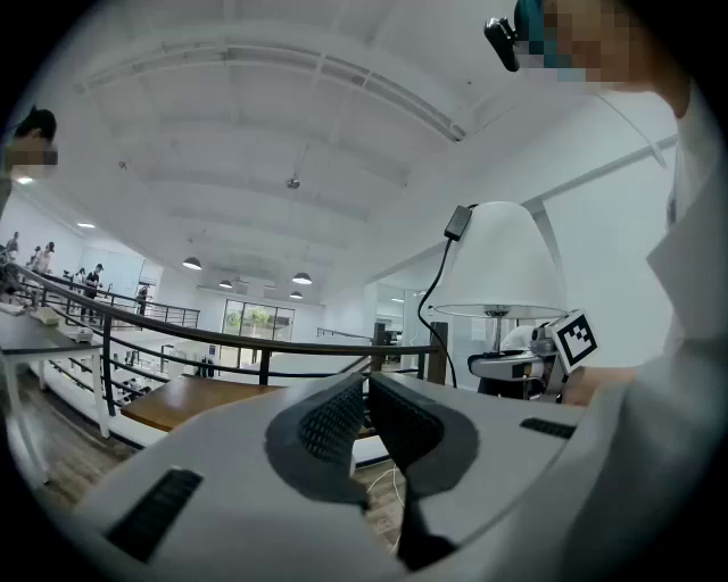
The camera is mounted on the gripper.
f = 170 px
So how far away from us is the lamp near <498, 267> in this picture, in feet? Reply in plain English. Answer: Its depth is about 0.6 ft.
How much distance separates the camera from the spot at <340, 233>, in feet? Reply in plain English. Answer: Roughly 14.4 ft.
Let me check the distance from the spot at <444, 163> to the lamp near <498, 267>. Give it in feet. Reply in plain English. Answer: About 7.8 ft.
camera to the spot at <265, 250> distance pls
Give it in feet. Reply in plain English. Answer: Roughly 16.9 ft from the viewpoint.
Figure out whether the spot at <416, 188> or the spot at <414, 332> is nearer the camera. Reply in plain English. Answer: The spot at <416, 188> is the nearer one.
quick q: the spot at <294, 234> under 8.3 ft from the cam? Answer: no
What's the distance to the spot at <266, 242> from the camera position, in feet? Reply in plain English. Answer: Looks like 15.5 ft.
